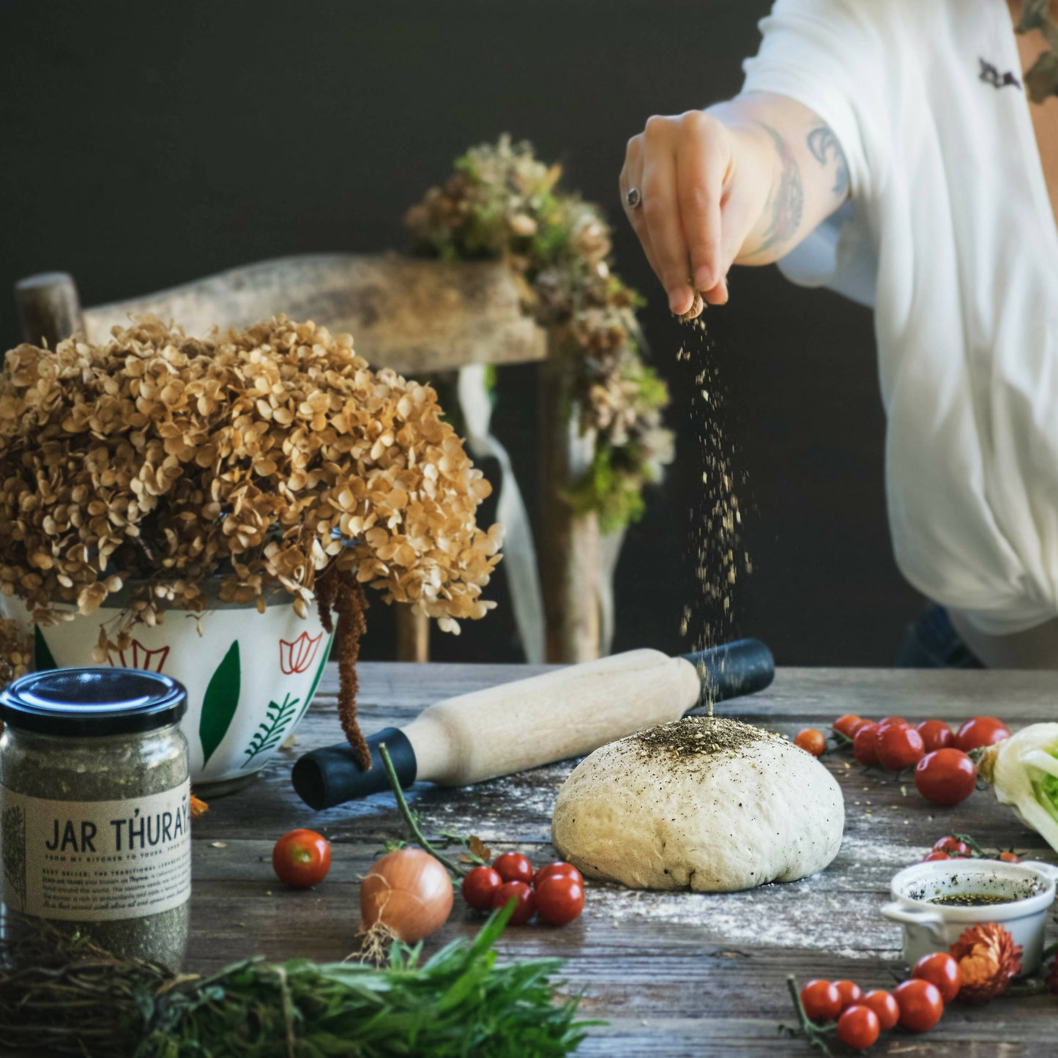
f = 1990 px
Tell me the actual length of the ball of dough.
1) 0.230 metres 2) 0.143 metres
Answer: 2)
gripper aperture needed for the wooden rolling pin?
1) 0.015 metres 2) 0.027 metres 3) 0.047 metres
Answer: 3)
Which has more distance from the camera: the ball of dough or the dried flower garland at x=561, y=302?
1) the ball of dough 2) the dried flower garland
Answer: 2)
